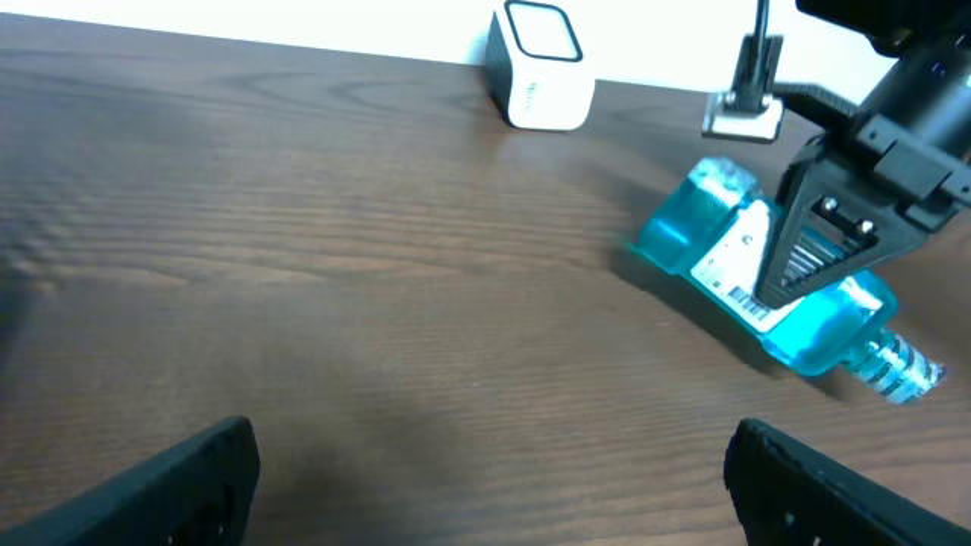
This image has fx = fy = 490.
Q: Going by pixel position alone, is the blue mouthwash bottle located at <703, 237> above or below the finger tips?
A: Above.
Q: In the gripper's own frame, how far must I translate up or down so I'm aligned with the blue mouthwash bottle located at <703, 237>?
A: 3.5 centimeters down.
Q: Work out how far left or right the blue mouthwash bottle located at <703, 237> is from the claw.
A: 12.6 centimeters right.
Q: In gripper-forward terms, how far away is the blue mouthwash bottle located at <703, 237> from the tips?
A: 19.8 centimeters.
